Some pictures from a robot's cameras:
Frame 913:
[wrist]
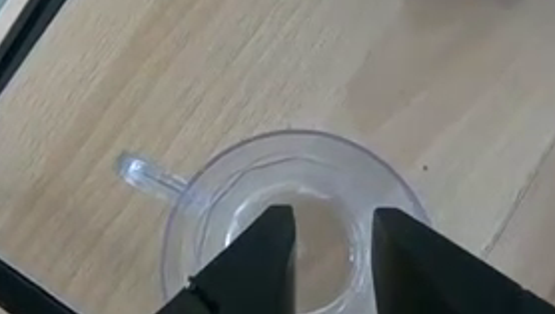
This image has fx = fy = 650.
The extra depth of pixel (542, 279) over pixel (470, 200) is 14.3 centimeters.
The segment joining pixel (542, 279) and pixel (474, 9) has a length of 20.6 centimeters.
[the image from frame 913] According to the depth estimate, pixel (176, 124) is 25.5 centimeters from the camera.
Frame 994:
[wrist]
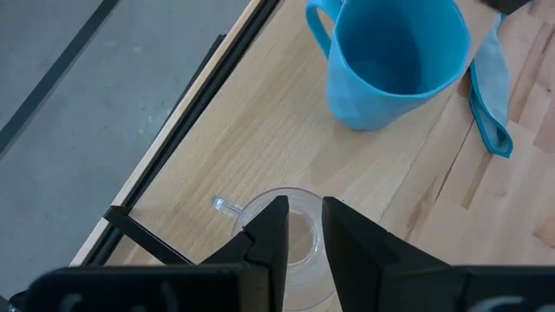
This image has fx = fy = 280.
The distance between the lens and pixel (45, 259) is 108.0 centimeters.
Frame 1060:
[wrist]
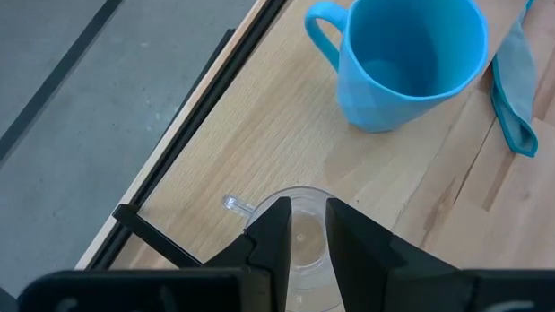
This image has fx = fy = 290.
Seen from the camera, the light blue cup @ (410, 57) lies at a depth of 23.8 centimeters.
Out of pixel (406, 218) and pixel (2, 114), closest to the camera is pixel (406, 218).
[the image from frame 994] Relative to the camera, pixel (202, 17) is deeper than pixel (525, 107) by 86.8 centimeters.
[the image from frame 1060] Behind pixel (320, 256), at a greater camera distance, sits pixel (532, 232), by 13.7 centimeters.
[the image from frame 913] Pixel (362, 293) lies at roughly 24.8 centimeters from the camera.
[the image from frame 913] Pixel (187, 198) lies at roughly 25.3 centimeters from the camera.
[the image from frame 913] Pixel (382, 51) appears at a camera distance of 25.8 centimeters.
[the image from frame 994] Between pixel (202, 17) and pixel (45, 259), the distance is 119.7 centimeters.
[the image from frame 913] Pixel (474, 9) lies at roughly 26.0 centimeters from the camera.
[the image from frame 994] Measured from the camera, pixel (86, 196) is 112.4 centimeters away.
